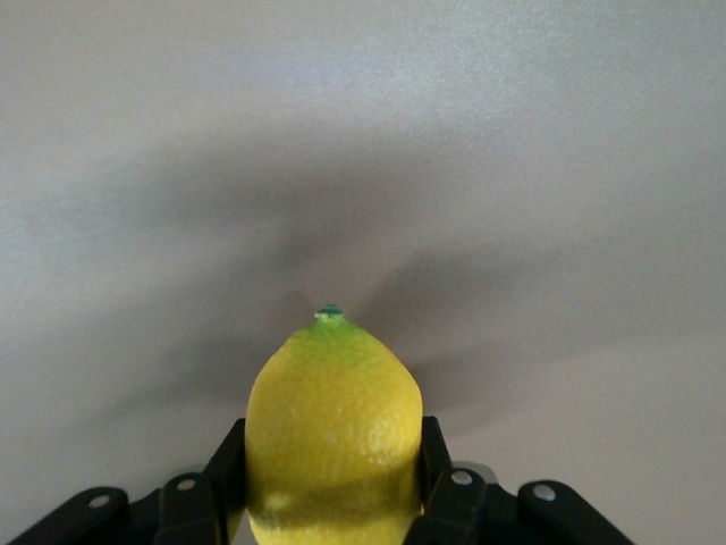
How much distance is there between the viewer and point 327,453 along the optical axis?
114 millimetres

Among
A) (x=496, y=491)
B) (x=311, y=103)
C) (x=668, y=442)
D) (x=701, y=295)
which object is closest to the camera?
(x=496, y=491)

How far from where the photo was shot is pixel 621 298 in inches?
7.16

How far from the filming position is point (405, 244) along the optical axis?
6.91 inches

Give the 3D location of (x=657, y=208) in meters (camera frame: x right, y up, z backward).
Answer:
(0.114, 0.026, -0.170)

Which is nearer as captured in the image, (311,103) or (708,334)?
(311,103)

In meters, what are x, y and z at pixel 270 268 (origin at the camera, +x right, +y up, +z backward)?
(-0.039, 0.002, -0.179)

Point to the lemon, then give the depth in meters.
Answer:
(334, 437), 0.115 meters

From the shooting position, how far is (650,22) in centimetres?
15.1

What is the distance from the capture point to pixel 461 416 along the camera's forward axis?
20.0 centimetres

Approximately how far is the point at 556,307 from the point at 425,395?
0.068 meters

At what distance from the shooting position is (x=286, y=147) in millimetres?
164

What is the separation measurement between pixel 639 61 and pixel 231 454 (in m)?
0.190

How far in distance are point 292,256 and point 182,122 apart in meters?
0.064

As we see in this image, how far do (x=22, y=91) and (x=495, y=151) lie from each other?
17.5cm

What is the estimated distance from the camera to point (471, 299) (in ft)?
0.598

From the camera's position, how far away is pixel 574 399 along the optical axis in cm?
19.7

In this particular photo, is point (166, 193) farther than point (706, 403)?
No
